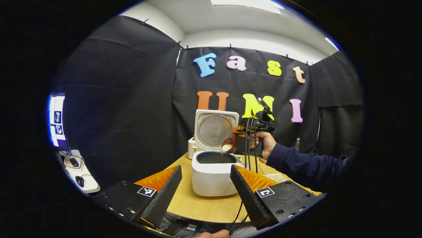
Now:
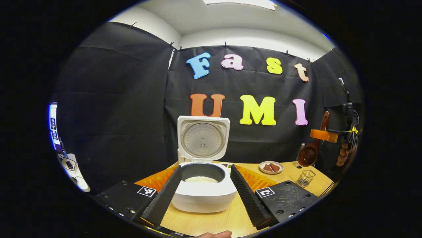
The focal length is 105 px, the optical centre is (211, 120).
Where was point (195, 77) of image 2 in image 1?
[201, 75]
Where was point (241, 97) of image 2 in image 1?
[243, 95]
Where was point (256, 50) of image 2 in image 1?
[258, 52]
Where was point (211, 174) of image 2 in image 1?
[222, 161]
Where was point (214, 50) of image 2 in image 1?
[219, 50]
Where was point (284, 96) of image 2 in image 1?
[281, 96]
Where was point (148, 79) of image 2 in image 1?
[158, 75]
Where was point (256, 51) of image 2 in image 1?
[258, 54]
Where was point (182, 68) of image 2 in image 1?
[189, 66]
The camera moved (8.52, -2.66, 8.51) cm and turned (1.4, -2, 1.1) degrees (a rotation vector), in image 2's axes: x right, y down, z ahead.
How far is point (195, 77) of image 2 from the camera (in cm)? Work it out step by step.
In image 1: (201, 75)
Lens distortion: too large to triangulate
Estimated depth ≈ 97.2 cm
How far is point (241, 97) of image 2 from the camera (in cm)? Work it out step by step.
In image 1: (243, 95)
Lens distortion: too large to triangulate
Estimated depth ≈ 91.2 cm
